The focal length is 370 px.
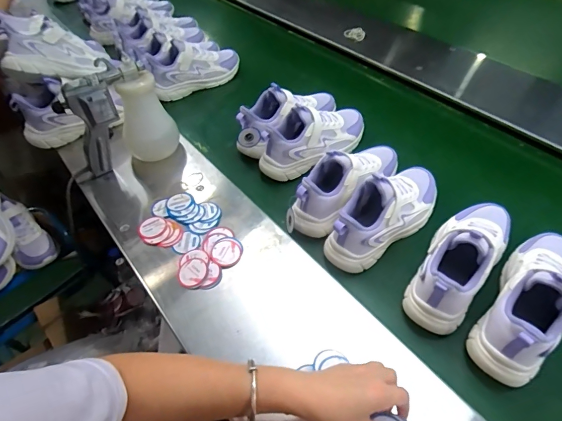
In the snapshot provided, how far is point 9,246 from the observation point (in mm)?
783

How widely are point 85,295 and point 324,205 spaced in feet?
2.252

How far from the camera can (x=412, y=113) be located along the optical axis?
884mm

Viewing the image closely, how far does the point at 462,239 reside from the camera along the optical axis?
1.636ft

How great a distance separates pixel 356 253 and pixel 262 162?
0.282 m

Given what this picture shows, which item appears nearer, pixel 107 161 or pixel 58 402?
pixel 58 402

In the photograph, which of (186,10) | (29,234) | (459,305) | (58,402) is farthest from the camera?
(186,10)

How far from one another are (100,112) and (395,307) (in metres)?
0.597

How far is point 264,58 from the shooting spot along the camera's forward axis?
43.85 inches

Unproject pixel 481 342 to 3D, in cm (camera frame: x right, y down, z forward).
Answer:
(26.7, 17.6, 48.7)

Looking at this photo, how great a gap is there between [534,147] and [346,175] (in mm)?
461

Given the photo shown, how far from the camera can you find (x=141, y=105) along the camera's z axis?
2.203ft

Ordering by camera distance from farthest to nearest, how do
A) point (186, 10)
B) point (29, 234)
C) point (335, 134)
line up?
1. point (186, 10)
2. point (29, 234)
3. point (335, 134)

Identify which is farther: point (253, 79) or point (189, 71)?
point (253, 79)

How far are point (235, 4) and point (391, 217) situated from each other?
116.0cm

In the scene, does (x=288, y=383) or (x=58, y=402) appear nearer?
(x=58, y=402)

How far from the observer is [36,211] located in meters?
0.966

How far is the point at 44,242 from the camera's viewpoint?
33.52 inches

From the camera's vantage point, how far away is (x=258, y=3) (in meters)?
1.394

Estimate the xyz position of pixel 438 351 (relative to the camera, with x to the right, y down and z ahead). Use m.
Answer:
(0.225, 0.202, 0.522)

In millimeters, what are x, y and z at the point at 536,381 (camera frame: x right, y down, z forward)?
(342, 228, 489)

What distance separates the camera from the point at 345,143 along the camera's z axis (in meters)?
0.774

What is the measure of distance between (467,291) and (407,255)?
136 millimetres
